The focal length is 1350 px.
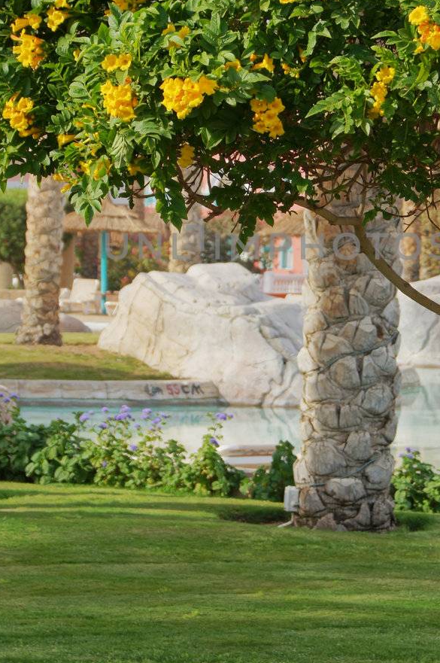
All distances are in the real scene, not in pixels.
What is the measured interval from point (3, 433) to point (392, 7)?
1027cm

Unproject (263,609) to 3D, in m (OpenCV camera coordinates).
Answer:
(0.24, 1.54, 7.63)

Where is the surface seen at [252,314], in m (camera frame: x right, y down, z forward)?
(0.58, -0.30, 24.26)

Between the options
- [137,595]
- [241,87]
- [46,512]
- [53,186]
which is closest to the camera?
[241,87]

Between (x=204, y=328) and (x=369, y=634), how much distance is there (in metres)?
17.5

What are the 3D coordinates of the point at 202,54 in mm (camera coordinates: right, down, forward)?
(-41, -646, 3129)

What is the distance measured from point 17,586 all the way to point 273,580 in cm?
158

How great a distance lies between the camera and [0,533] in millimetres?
9398

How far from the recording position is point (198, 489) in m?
12.7

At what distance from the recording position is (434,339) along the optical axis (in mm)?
29737

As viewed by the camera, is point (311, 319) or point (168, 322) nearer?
point (311, 319)

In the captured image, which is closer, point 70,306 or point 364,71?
point 364,71

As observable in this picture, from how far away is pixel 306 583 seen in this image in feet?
27.5

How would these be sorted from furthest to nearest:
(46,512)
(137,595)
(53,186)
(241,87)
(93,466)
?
(53,186), (93,466), (46,512), (137,595), (241,87)

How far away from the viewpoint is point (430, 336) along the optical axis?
2975 centimetres

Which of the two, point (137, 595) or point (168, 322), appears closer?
point (137, 595)

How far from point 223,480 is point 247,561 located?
12.1 feet

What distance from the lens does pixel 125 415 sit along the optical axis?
1333cm

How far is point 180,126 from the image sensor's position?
329 cm

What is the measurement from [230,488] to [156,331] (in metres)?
12.7

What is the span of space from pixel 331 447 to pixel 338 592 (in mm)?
2488

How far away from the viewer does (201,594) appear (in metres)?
7.98

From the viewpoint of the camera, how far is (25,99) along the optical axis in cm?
361
